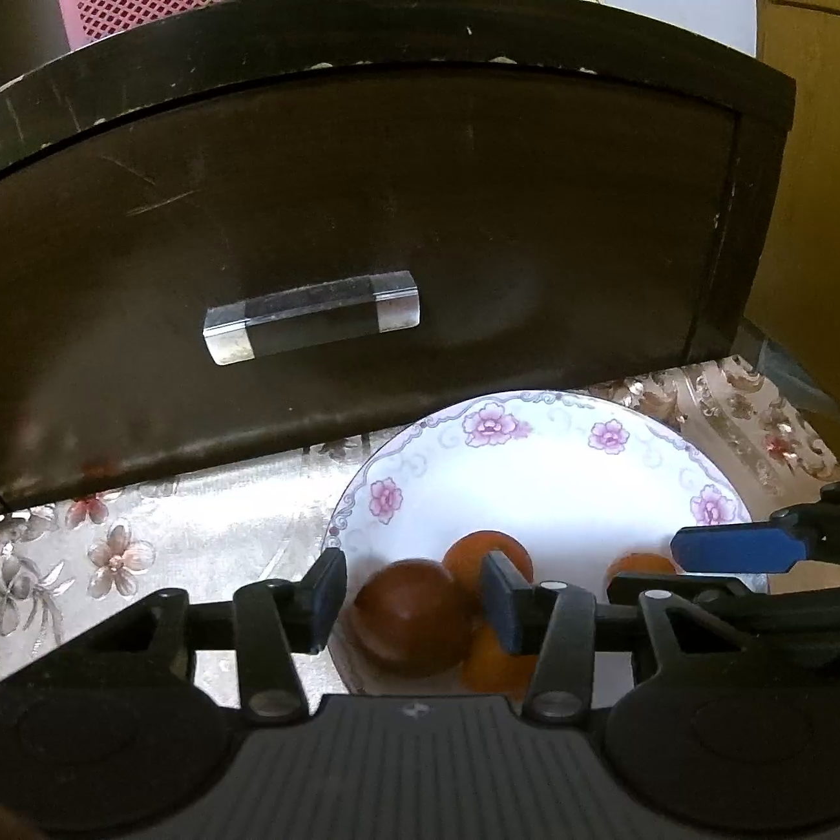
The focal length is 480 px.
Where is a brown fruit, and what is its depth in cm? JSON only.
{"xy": [408, 616], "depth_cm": 14.5}
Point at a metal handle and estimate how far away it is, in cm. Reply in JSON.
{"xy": [369, 304], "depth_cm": 18.6}
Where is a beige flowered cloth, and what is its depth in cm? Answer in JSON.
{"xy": [49, 570], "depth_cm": 20.0}
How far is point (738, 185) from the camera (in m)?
0.188
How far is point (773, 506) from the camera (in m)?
0.206
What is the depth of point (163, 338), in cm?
18.9
